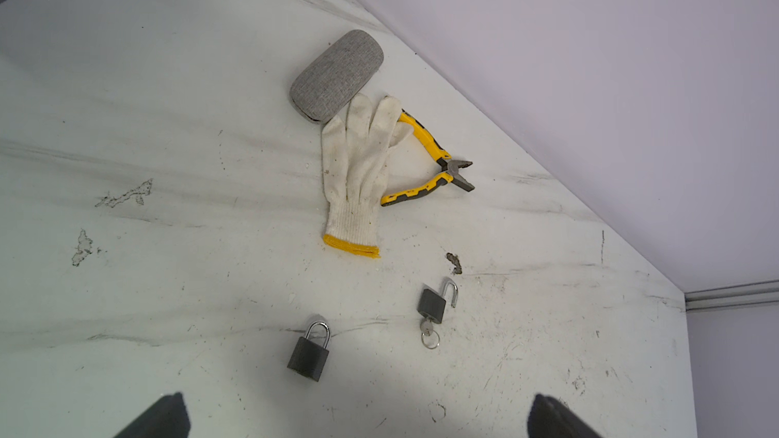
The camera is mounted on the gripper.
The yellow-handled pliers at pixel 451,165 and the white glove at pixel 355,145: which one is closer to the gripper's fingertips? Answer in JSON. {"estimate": "white glove"}
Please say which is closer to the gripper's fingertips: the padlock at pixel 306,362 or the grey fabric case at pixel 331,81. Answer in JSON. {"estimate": "padlock"}
